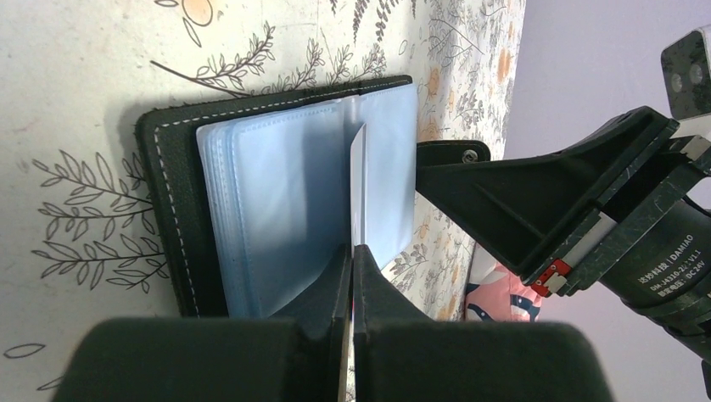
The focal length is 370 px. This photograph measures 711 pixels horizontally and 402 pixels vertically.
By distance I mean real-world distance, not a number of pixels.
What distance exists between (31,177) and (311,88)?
0.291 feet

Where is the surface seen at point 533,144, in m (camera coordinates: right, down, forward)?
(0.276, -0.088, 0.563)

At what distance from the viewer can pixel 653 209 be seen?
0.156m

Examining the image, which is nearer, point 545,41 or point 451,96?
point 451,96

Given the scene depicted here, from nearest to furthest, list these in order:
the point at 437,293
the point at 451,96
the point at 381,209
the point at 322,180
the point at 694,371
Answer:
1. the point at 322,180
2. the point at 381,209
3. the point at 451,96
4. the point at 437,293
5. the point at 694,371

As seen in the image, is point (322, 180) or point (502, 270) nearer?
point (322, 180)

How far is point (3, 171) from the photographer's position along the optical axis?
66mm

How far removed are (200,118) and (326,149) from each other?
53 mm

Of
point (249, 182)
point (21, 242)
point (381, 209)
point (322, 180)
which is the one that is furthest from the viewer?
point (381, 209)

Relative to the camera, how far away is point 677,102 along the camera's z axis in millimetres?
199

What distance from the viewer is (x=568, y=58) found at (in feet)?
1.738

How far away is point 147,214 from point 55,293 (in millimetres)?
24

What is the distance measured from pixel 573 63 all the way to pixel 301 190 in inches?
22.13

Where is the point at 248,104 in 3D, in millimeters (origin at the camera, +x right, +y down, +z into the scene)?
(-31, -28, 106)

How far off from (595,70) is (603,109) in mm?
57

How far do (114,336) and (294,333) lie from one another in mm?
16

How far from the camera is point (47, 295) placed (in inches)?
2.94

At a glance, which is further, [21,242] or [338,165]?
[338,165]

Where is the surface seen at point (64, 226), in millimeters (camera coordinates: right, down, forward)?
(-60, 5, 75)

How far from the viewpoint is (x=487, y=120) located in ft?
1.339

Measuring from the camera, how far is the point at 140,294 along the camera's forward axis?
9.1cm

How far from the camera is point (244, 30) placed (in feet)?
0.349

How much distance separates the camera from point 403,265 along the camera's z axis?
24.9 cm
